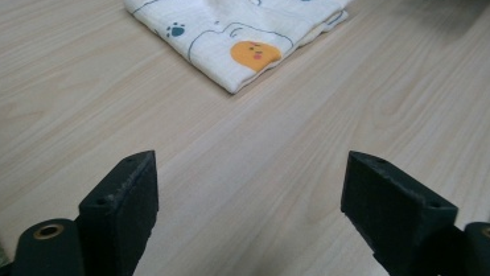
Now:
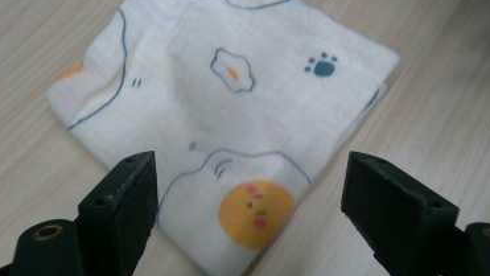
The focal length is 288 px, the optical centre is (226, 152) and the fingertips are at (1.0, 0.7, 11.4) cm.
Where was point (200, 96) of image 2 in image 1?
out of view
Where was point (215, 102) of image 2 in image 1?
[235, 3]
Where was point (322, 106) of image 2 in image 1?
[303, 12]
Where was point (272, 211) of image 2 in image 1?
[266, 53]
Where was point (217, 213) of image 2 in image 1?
[230, 49]
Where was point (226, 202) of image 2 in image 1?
[236, 46]
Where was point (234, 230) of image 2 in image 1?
[240, 57]
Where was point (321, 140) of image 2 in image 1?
[301, 22]
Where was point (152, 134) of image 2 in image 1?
[191, 14]
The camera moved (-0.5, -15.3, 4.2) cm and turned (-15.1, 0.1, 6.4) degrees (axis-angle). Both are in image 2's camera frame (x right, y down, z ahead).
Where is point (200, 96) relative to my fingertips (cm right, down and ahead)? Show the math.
Same point in image 1: out of view, so can't triangulate
Depth ≈ 15.5 cm
Right of the camera = (x - centre x) * depth / focal length = (200 - 226) * 15.5 / 288 = -1.4 cm
Down from the camera = (y - centre y) * depth / focal length = (96 - 152) * 15.5 / 288 = -3.0 cm
Offset = (right, down, depth) - fingertips = (-1.4, -3.0, 15.5) - (1.0, 0.7, 11.4) = (-2.4, -3.7, 4.1) cm
Would closing now pinch that exact spot? no
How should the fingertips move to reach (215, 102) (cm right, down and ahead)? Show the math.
Same point in image 1: (235, 3)
Lens distortion: small
With the camera's turn undone = (235, 3) rotated by (15.1, -0.1, -6.4) degrees = (211, -111)
Disparity in y = -111 - 102 = -213 px
Pixels from centre = -111 - 152 = -263 px
Depth = (focal length * move down - pixels from centre * move ahead) / disparity = (288 * (-15.3) - (-263) * 4.2) / (-213) = (-4406.4 - (-1104.6)) / (-213) = -3301.8 / (-213) = 15.5 cm
Right of the camera = (x - centre x) * depth / focal length = (215 - 226) * 15.5 / 288 = -0.6 cm
Down from the camera = (y - centre y) * depth / focal length = (102 - 152) * 15.5 / 288 = -2.7 cm
Offset = (right, down, depth) - fingertips = (-0.6, -2.7, 15.5) - (1.0, 0.7, 11.4) = (-1.6, -3.4, 4.1) cm
Would closing now pinch that exact spot? no
